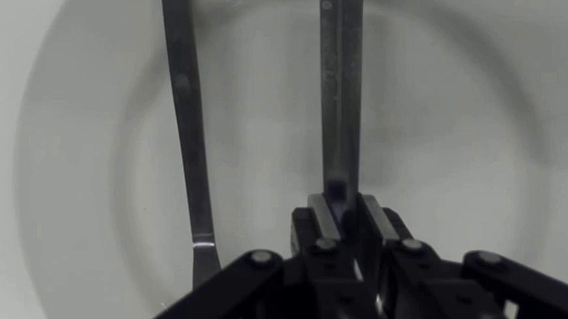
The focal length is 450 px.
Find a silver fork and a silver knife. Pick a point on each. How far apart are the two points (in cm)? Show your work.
Silver fork: pixel (341, 85), depth ≈ 16.4 cm
Silver knife: pixel (189, 119), depth ≈ 17.8 cm
Difference in the image plane ≈ 5.9 cm
Depth difference = 17.8 − 16.4 = 1.4 cm
Distance = √(difference in the image plane² + depth difference²) = √(5.9² + 1.4²) = 6.1 cm
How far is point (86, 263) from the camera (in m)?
0.20
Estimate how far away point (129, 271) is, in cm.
20.1
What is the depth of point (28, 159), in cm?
19.3
